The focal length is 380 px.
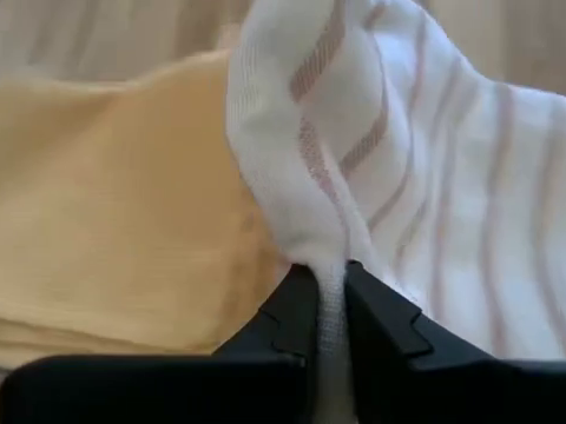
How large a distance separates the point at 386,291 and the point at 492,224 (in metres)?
0.164

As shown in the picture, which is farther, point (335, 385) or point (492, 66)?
point (492, 66)

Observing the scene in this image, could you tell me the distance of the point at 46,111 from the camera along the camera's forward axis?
0.260m

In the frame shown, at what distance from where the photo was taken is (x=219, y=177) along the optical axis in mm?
233

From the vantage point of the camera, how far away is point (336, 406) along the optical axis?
86 mm

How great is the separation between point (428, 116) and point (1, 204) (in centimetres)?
27.7

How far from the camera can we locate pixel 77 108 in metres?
0.261

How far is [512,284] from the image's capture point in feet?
0.668

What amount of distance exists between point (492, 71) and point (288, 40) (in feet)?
0.723

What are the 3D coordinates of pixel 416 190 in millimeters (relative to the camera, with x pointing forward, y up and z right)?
(198, 11, 69)

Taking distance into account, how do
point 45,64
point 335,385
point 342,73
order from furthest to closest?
point 45,64
point 342,73
point 335,385

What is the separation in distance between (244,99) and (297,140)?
1.8 cm

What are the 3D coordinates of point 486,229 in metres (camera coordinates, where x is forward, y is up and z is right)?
(0.214, -0.010, 0.114)

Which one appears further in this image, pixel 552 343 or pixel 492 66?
pixel 492 66

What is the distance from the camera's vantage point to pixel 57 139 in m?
0.261

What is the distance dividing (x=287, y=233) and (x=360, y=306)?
0.029 m

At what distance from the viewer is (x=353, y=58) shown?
0.124 meters

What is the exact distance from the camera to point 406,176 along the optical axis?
0.182m

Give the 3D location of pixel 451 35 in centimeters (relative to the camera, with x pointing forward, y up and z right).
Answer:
(27.7, 12.8, 12.2)

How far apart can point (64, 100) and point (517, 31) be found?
32.1 cm

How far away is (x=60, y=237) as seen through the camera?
23.9cm

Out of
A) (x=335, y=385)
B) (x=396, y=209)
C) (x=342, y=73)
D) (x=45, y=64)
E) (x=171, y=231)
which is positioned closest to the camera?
(x=335, y=385)

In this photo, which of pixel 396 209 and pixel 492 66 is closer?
pixel 396 209
